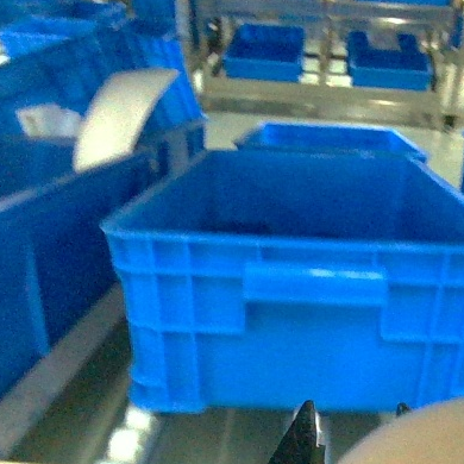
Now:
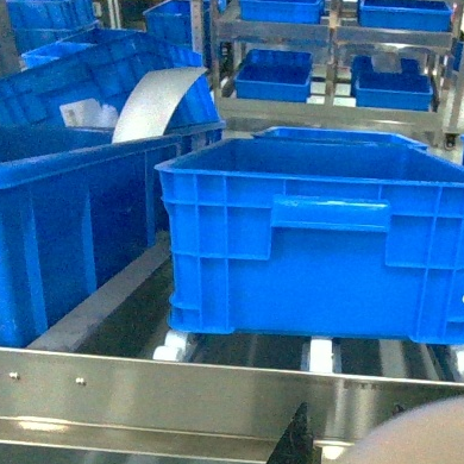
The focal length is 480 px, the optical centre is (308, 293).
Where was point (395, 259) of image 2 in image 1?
[393, 331]
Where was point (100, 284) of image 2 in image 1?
[51, 343]
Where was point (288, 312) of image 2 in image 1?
[268, 386]
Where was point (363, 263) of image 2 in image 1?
[355, 335]
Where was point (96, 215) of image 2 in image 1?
[45, 266]
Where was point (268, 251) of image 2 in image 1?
[242, 324]
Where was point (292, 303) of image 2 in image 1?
[271, 378]
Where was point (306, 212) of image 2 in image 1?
[285, 285]
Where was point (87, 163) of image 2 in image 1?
[27, 211]
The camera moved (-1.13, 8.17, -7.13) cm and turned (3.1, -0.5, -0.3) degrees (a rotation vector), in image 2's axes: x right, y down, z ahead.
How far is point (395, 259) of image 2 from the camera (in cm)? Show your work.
Match in image 1: (393, 331)
Lens distortion: small
Corrected for the turn = (393, 331) rotated by (-3.1, 0.5, 0.3) degrees = (398, 358)
Disparity in y = 358 − 259 = 99 px
Pixels from centre = 358 − 293 = 65 px
Depth = (focal length × move down − pixels from centre × move ahead) / disparity = (480 × 8.17 − 65 × (-7.13)) / 99 = (3921.6 − (-463.45)) / 99 = 4385.05 / 99 = 44.3 cm
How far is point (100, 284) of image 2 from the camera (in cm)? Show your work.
Match in image 1: (51, 343)
Lens distortion: small
Corrected for the turn = (51, 343) rotated by (-3.1, 0.5, 0.3) degrees = (54, 368)
Disparity in y = 368 − 284 = 84 px
Pixels from centre = 368 − 293 = 75 px
Depth = (focal length × move down − pixels from centre × move ahead) / disparity = (480 × 8.17 − 75 × (-7.13)) / 84 = (3921.6 − (-534.75)) / 84 = 4456.35 / 84 = 53.1 cm
